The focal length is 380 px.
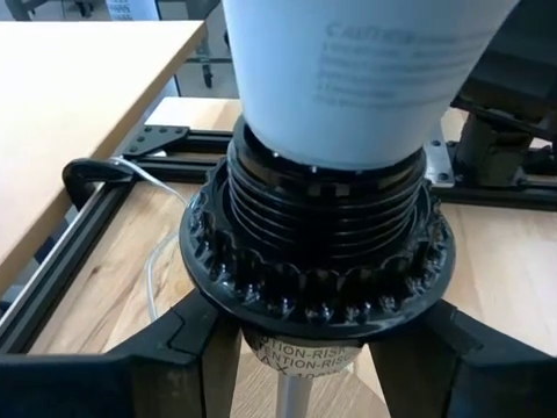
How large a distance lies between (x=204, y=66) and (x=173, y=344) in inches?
101.44

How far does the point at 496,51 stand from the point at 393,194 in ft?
0.896

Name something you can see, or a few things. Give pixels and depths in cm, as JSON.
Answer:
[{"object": "black ribbed socket", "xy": [317, 232], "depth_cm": 6.4}]

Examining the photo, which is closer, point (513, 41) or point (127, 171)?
point (513, 41)

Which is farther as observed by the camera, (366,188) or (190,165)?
(190,165)

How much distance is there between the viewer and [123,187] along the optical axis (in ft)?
1.295

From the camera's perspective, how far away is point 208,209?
0.247 feet

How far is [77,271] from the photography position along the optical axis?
0.330m

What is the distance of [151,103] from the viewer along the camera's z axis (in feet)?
1.866

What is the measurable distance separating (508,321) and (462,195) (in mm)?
125

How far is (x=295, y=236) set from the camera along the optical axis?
0.215 feet

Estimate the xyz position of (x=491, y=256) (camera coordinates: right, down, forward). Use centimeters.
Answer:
(18.2, 4.0, 32.4)

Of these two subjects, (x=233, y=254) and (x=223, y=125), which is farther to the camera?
(x=223, y=125)

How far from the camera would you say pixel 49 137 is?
47.7cm

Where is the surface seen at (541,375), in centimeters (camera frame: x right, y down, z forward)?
(3.0, 1.9, 4.3)

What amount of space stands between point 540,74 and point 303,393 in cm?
27.9

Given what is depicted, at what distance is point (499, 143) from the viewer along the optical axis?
0.329 meters

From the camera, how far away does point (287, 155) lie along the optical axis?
6.3cm
